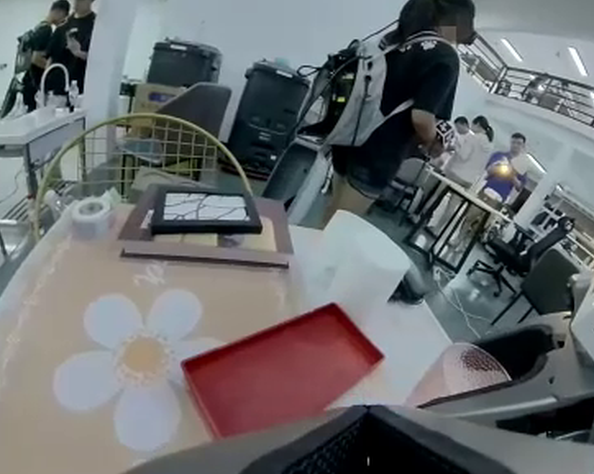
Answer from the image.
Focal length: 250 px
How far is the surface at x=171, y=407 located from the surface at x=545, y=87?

6.224 metres.

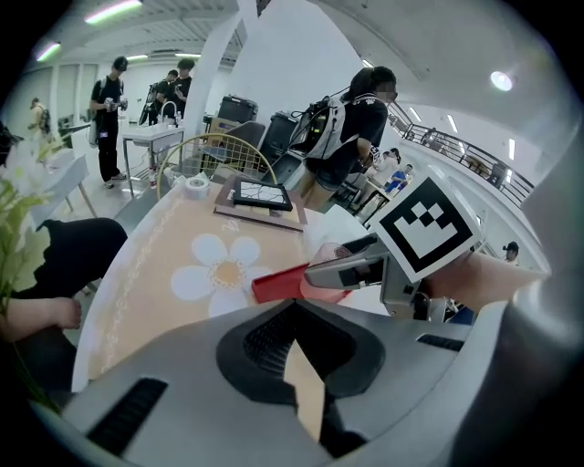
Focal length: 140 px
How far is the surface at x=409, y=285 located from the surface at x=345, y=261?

0.066 metres.

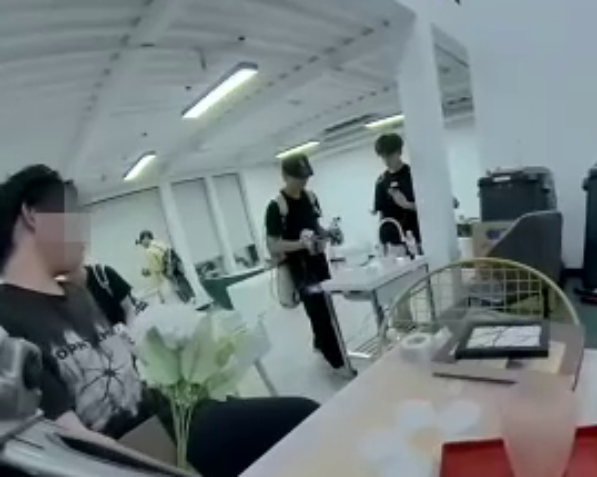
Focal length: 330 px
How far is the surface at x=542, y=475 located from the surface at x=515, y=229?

1.264 metres.

